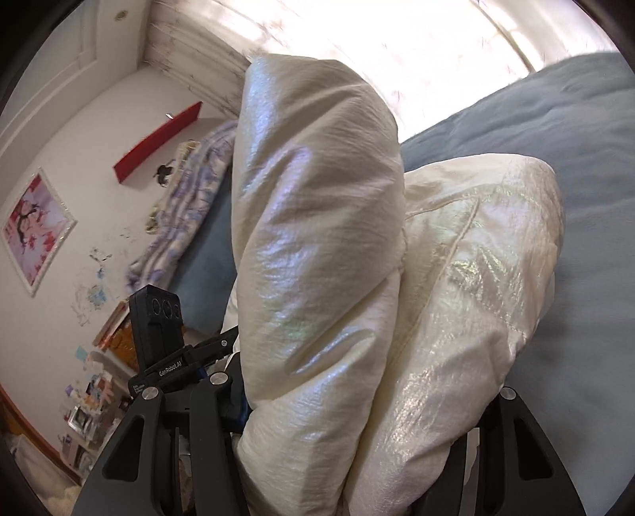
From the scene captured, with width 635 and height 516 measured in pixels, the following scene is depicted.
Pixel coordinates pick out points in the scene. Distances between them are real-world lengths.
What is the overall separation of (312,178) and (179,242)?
0.946 metres

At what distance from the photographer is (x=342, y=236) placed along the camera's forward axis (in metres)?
0.063

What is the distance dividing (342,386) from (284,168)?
0.202 feet

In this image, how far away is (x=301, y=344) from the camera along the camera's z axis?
0.204 feet

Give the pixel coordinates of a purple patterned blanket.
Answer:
(186, 198)

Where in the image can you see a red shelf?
(158, 139)

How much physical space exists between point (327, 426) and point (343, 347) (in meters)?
0.022

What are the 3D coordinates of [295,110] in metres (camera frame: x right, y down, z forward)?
(-0.008, -0.051, 0.066)

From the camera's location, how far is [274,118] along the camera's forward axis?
66mm

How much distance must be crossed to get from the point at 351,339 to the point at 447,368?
1.13 inches

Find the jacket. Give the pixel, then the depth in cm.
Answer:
(317,237), 6.3 cm

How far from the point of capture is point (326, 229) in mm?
63

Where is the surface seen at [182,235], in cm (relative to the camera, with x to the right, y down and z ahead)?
(-54.3, -13.3, 83.9)

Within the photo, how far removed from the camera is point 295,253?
0.064m

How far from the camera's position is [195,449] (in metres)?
0.048

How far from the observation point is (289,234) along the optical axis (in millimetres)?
65

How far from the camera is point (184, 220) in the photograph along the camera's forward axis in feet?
2.814
